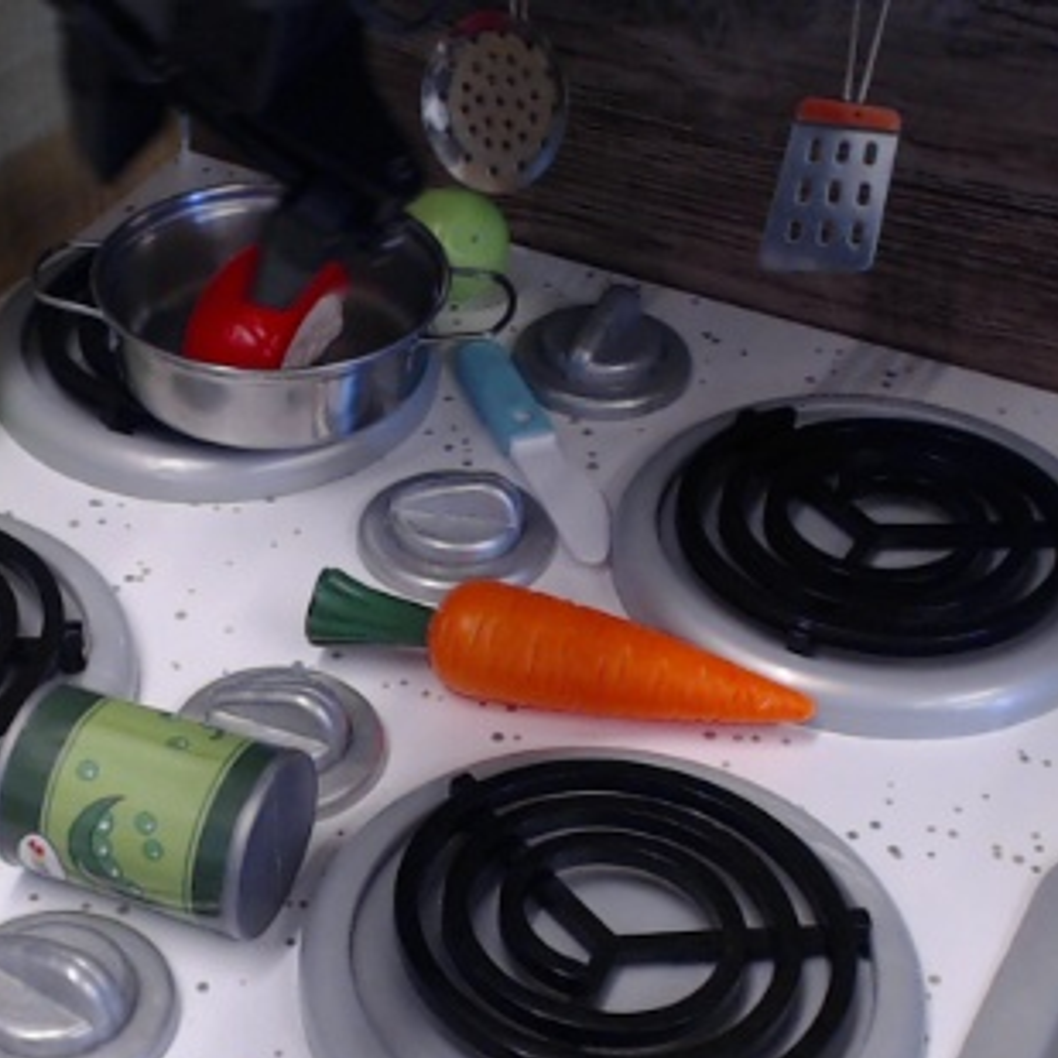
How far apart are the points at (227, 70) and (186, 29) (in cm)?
1.2
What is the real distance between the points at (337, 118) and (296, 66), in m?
0.015
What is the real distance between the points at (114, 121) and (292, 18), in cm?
8.2
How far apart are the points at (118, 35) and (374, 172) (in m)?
0.071
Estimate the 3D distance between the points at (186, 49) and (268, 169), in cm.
3.7
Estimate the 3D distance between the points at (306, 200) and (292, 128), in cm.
1.8
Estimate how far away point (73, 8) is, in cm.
49.4
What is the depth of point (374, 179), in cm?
47.0
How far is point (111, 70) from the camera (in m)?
0.486
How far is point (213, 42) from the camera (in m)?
0.459
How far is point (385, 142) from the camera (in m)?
0.474
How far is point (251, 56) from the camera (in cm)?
45.5
